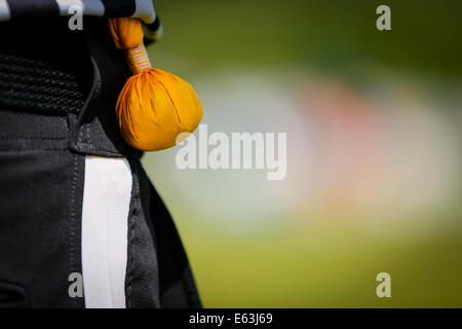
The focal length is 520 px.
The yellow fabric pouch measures 5.9 cm across.
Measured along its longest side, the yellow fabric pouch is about 10.7 cm.
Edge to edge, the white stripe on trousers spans 3.4 cm.
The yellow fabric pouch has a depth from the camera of 40.0 cm.
